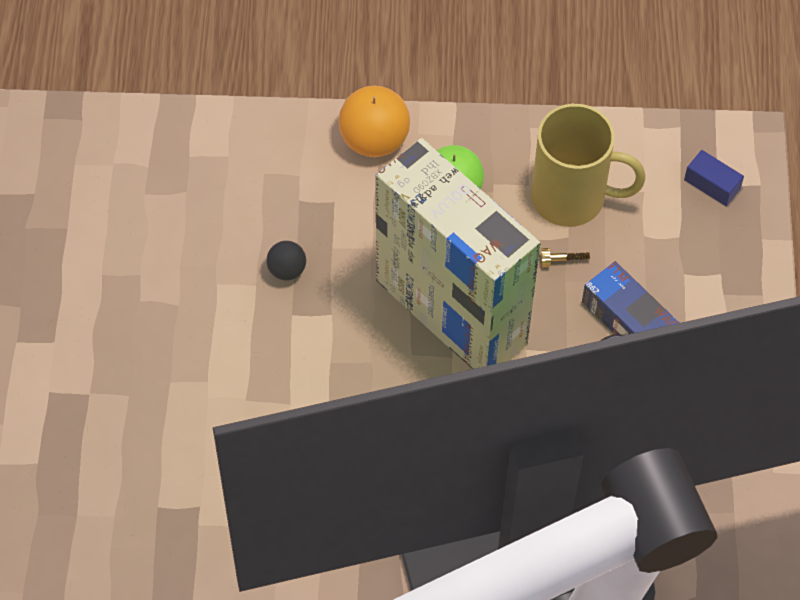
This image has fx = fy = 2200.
the ball seen at <286, 260> z-depth	2.17 meters
width of the ball seen at <286, 260> in scene	0.04 meters
the bolt seen at <560, 256> depth	2.20 meters
grip width for the block seen at <714, 178>	0.03 meters
the block seen at <714, 178> size along longest axis	0.06 meters
the box seen at <454, 257> depth (from camera)	2.00 meters
